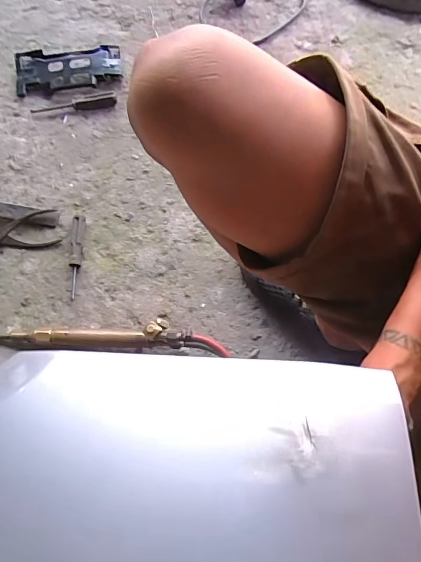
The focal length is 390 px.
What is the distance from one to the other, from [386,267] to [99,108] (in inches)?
25.78

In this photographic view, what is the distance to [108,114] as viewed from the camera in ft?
2.464

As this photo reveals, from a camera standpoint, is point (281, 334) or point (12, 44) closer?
point (281, 334)

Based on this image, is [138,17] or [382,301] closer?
[382,301]

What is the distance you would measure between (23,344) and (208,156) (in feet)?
1.589

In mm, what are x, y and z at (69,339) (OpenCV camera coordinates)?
(-216, 90, 594)

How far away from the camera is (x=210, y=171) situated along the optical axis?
0.277 m

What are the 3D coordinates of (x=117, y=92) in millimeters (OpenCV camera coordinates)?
(-181, -369, 760)

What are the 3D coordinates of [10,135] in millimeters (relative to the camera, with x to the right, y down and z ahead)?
(-382, -278, 743)

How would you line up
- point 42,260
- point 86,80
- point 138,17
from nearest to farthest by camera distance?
point 42,260, point 86,80, point 138,17

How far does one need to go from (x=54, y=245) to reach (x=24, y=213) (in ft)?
0.241

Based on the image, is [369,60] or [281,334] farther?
[369,60]

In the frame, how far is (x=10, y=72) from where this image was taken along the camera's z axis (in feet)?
2.576

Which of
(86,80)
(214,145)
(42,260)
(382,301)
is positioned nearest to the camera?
(214,145)

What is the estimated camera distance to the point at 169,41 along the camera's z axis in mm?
261

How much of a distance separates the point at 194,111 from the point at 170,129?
0.068 ft

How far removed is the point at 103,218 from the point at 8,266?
178 mm

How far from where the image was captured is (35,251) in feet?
2.191

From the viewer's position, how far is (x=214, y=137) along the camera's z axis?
0.259 metres

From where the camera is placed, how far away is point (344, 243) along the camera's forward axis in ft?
0.977

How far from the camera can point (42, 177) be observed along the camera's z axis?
713 millimetres

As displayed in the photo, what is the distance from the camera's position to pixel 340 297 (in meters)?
0.341
